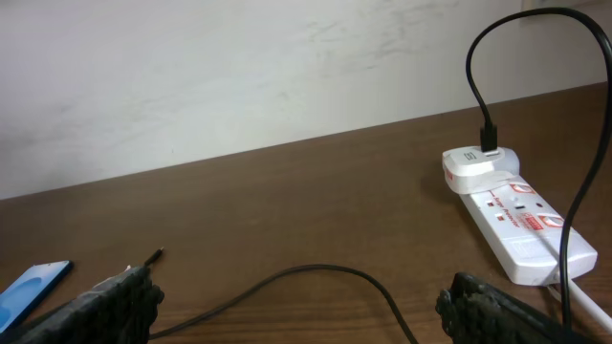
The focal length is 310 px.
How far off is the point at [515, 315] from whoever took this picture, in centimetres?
about 6.6 centimetres
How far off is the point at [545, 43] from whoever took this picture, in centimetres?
about 52.6 centimetres
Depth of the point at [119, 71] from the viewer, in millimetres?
about 591 millimetres
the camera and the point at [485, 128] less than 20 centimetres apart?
no
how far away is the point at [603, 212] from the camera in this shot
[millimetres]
about 305 millimetres
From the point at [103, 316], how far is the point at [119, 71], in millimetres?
about 644 millimetres
